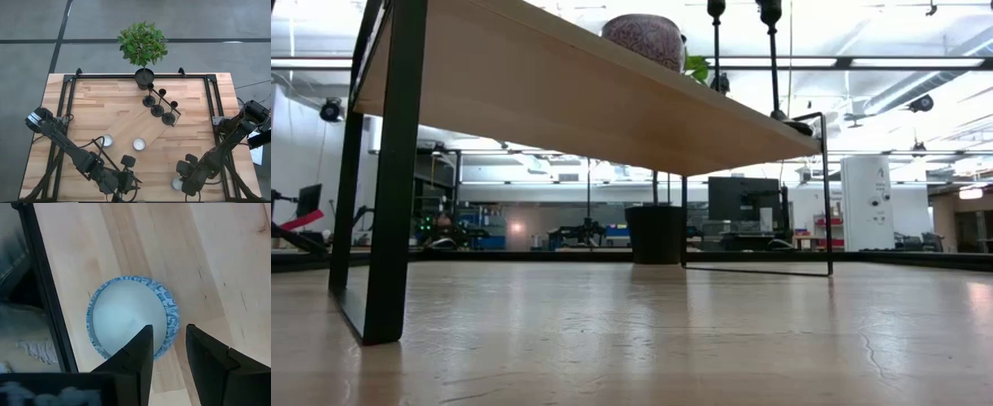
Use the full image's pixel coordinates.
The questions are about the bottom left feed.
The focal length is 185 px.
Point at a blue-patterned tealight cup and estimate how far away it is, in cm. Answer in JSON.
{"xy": [131, 318], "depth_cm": 12.1}
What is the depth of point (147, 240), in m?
0.15
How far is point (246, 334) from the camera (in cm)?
12.9
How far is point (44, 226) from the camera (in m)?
0.18
